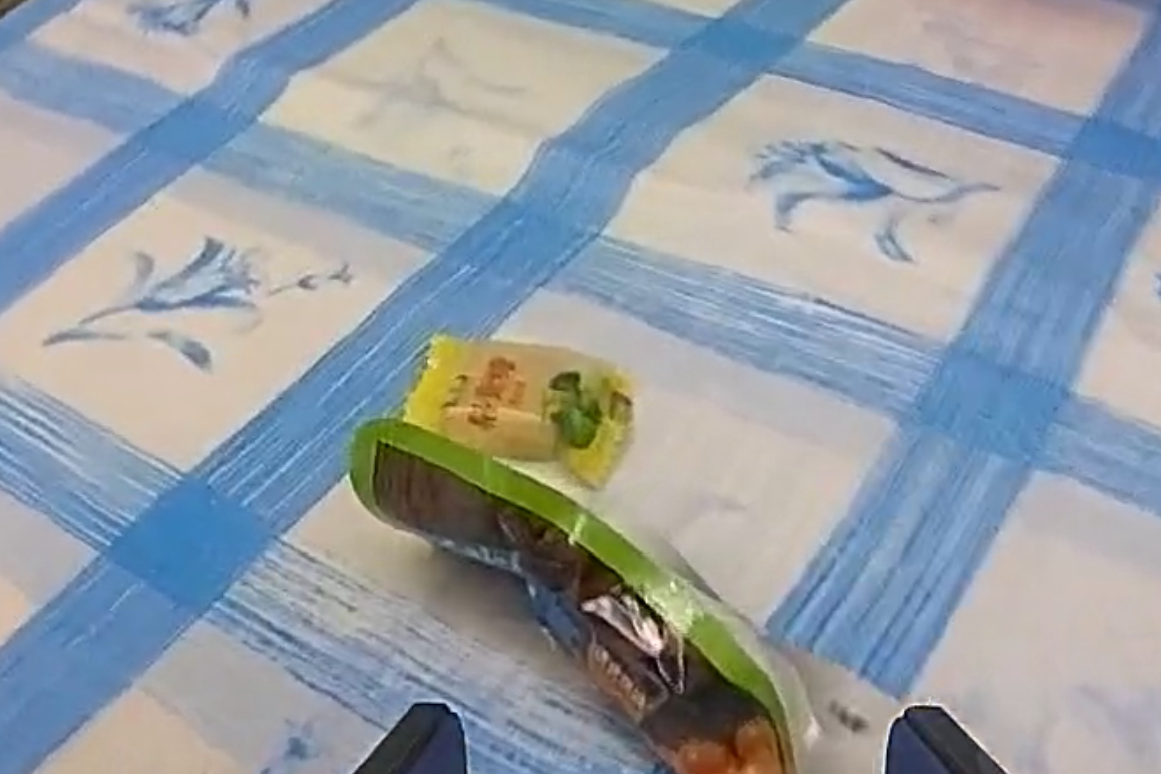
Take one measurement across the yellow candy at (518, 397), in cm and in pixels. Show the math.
Actual span ≈ 4.7 cm
Opposite edges: (421, 364), (629, 436)
Span in pixels = √((629 − 421)² + (436 − 364)²) = 220 px
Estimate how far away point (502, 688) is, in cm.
21.9
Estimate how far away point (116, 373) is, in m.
0.28
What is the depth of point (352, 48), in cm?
38.1
